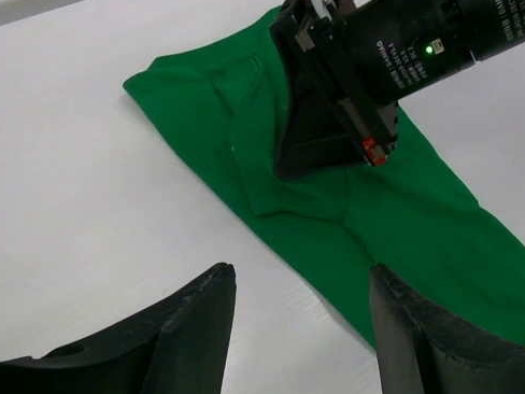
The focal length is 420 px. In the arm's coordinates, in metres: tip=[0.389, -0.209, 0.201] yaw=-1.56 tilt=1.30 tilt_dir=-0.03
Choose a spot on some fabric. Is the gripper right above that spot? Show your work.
Fabric: at (214, 99)
Where the gripper would land: (278, 343)
Gap right in the picture: about -0.065 m
Gap up in the picture: about 0.206 m
Picture right, in the arm's axes = (cos(yaw), sin(yaw)) = (cos(-1.56), sin(-1.56)) = (0.011, -1.000)
Picture up, in the arm's axes = (-sin(yaw), cos(yaw)) = (1.000, 0.011)
Move = gap right * picture right + gap up * picture up = -0.065 * (0.011, -1.000) + 0.206 * (1.000, 0.011) = (0.205, 0.067) m
Goal = tip + move = (0.389, -0.209) + (0.205, 0.067) = (0.594, -0.142) m
Length of the move = sqrt(0.205^2 + 0.067^2) = 0.216 m
Lined up (within 0.02 m)? 0.216 >= 0.02, so no
